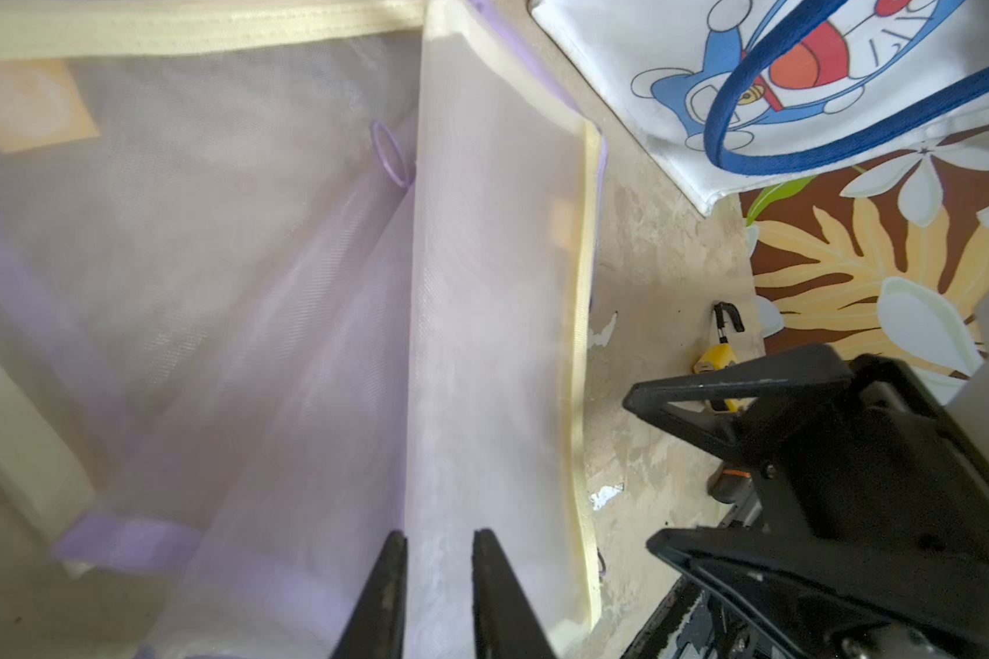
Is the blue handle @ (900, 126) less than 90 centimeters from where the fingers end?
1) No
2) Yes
2
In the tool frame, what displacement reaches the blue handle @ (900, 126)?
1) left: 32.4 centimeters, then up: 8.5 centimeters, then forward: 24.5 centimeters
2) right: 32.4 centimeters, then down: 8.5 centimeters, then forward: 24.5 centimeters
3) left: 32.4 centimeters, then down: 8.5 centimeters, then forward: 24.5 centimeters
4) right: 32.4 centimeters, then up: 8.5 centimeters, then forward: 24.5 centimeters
4
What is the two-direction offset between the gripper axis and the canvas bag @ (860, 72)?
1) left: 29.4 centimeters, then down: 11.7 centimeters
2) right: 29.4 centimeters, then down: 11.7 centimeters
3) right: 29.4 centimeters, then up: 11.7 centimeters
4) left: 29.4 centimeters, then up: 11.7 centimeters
3
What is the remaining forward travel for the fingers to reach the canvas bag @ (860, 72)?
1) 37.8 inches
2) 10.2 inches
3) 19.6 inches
2
